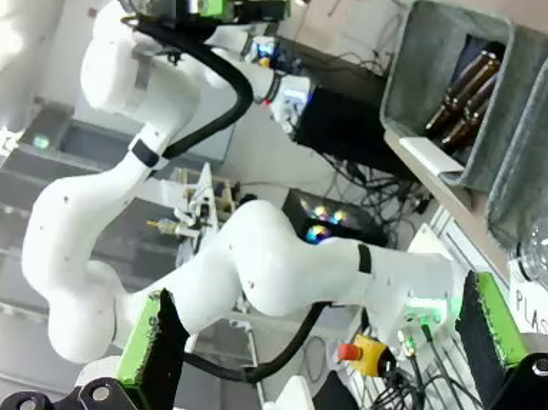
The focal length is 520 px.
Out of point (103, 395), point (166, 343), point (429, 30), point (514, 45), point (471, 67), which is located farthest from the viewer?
point (429, 30)

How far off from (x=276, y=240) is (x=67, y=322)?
390 millimetres

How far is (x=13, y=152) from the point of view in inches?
185.61

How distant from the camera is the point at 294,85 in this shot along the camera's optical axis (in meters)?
1.894

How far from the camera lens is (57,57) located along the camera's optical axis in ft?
16.594

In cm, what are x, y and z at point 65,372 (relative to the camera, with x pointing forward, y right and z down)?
(314.3, -138.1, 111.2)

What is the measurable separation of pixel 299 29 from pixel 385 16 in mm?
471

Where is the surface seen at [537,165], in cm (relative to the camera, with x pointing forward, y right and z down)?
(52.8, 29.2, -4.2)

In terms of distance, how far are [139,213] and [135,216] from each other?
0.052 meters

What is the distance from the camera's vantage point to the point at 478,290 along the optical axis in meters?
0.129

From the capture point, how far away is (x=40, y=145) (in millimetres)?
5037

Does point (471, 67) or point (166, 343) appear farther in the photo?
point (471, 67)

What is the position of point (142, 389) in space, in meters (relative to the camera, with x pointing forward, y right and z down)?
(0.114, -0.031, 0.043)

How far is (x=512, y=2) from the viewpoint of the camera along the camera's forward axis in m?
0.700

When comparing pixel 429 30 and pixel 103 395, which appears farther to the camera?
pixel 429 30

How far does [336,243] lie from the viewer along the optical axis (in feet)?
2.898

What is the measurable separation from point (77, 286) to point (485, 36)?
77.6cm

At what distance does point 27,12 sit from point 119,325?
4.076 meters

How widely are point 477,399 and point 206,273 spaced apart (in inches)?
18.92

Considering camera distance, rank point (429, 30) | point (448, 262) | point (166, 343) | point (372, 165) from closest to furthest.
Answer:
point (166, 343) → point (429, 30) → point (448, 262) → point (372, 165)

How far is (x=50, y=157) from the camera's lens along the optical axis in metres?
4.956

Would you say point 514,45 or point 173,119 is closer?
point 514,45

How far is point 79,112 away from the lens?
18.003 feet
